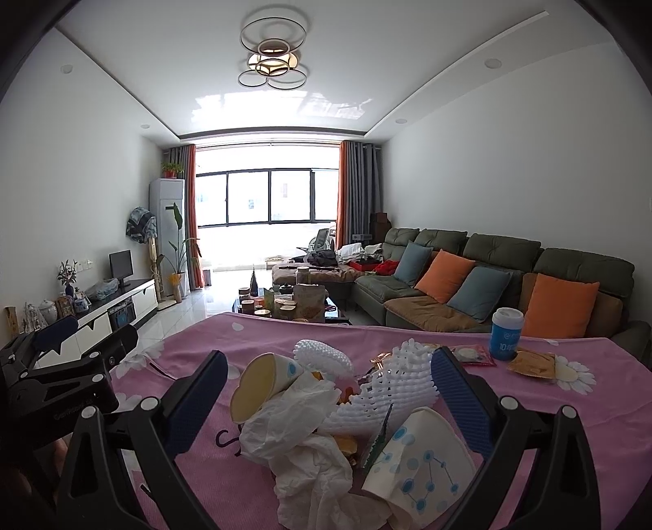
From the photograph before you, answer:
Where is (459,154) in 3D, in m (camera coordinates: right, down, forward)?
(1.262, -1.243, 1.957)

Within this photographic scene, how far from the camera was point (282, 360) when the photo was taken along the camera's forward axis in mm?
202

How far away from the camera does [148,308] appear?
226.2 centimetres

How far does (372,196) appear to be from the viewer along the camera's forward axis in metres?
3.813

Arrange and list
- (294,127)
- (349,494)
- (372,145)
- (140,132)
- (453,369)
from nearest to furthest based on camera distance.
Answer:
(453,369)
(349,494)
(140,132)
(294,127)
(372,145)

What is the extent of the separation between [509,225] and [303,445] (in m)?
2.000

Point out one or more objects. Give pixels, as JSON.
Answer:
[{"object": "window", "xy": [269, 196]}]

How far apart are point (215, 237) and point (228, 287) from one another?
1558 mm

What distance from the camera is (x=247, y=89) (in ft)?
6.163

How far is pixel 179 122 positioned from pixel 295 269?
2511mm

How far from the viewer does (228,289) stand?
3613 mm

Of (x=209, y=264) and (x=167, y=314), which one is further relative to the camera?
(x=209, y=264)

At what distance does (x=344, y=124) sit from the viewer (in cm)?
303.6

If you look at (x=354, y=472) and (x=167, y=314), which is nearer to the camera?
(x=354, y=472)

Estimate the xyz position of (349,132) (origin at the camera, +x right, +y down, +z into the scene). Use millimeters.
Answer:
(306, -2257, 3285)

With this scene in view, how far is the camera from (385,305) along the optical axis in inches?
68.94

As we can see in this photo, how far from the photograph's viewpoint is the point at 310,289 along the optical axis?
1241 mm

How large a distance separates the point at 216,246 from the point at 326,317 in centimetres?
415.6
